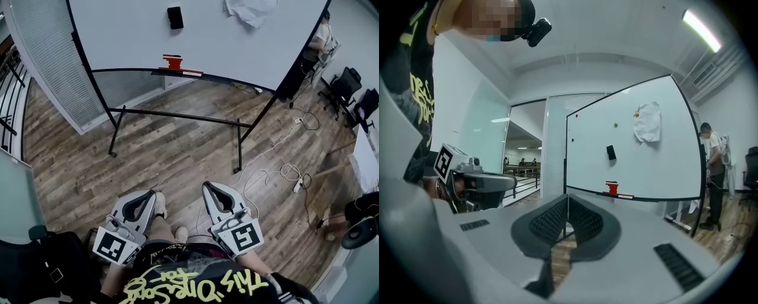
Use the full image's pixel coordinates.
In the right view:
Input: Is distance camera to the point at x=620, y=142 smaller than 1 m?
[1] No
[2] Yes
Output: [2] Yes
Input: Let me know the depth of the eraser at x=611, y=152.
[1] 0.65 m
[2] 1.42 m
Output: [1] 0.65 m
Input: Okay, the point at x=539, y=108 versus the point at x=603, y=171: which one's closer to the camera?
[1] the point at x=539, y=108
[2] the point at x=603, y=171
Output: [2] the point at x=603, y=171
